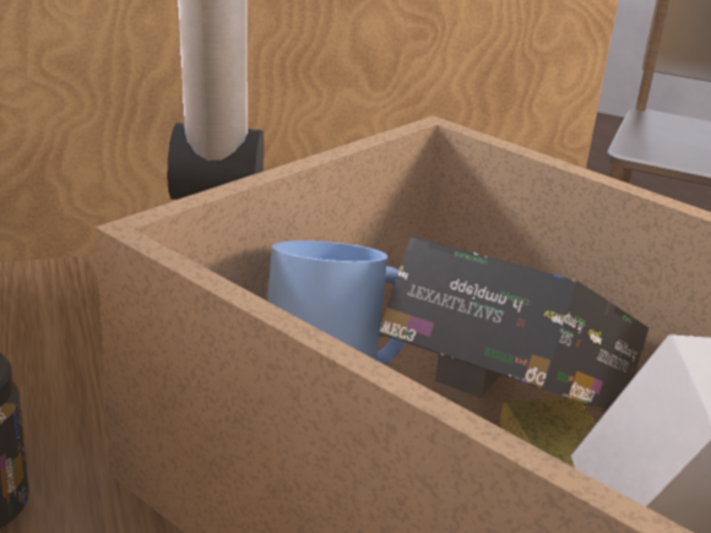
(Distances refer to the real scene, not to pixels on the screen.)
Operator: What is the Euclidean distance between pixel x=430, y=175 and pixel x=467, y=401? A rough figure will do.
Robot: roughly 171 millimeters
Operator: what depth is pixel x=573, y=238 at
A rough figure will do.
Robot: roughly 670 millimeters
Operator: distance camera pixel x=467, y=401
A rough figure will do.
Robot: roughly 700 millimeters
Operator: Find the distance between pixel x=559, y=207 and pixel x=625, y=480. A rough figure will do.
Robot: roughly 279 millimeters
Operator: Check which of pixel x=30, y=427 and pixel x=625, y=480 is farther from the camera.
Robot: pixel x=30, y=427
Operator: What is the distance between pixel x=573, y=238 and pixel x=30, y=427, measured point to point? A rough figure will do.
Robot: roughly 384 millimeters
